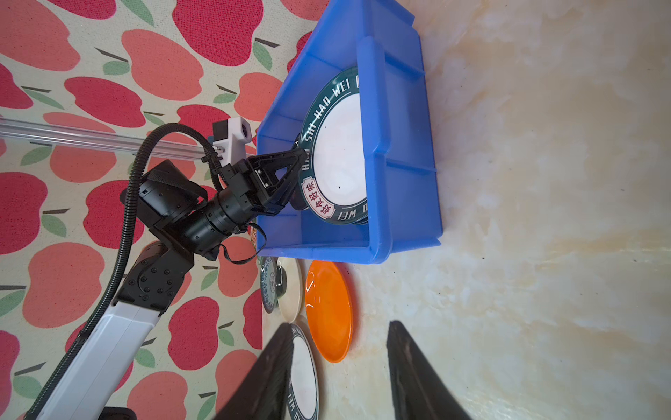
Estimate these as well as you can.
Point (258,266) vs point (500,33): how much deeper into the scene is the first?
650 millimetres
the depth at point (374,188)?
173 millimetres
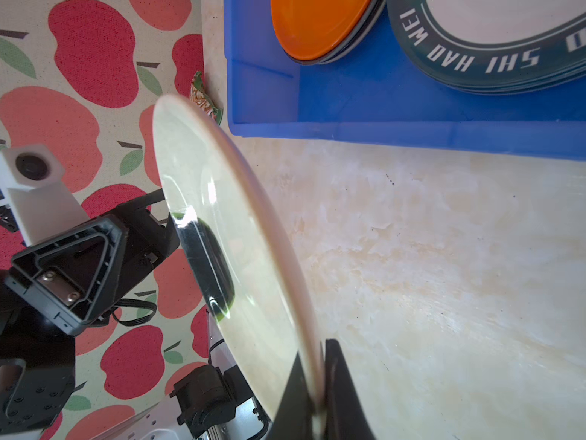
Point (62,40) vs point (437,375): how much deeper into the scene is the first?
282 millimetres
the depth at point (314,395)?
71 millimetres
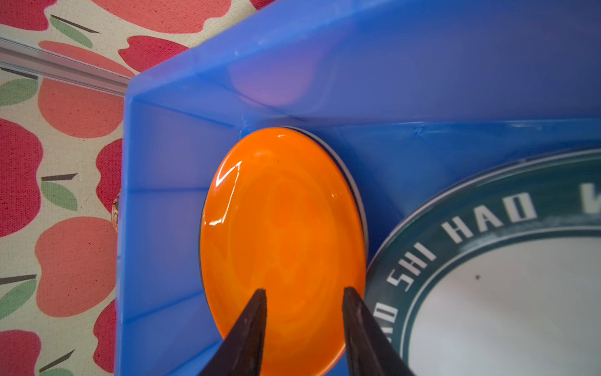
Point (209,200) vs point (454,257): how much deeper into the scene is the first?
84 millimetres
the depth at point (265,137)?
148 millimetres
